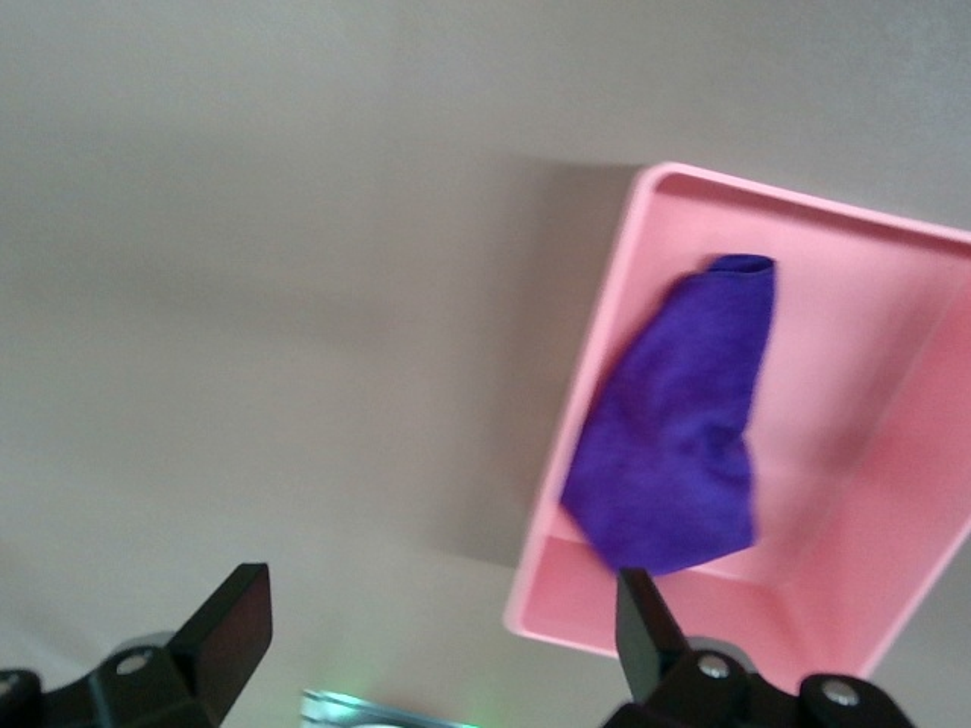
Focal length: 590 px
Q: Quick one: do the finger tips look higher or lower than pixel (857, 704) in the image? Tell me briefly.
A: The finger tips are higher in the image.
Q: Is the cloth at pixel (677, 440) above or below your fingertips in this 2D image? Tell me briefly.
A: In the 2D image, the cloth at pixel (677, 440) is above the fingertips.
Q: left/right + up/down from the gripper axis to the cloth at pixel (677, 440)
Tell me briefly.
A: Go 14.7 cm to the right and 2.2 cm down.
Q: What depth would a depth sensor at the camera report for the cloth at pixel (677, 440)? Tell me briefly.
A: Its depth is about 41.6 cm.
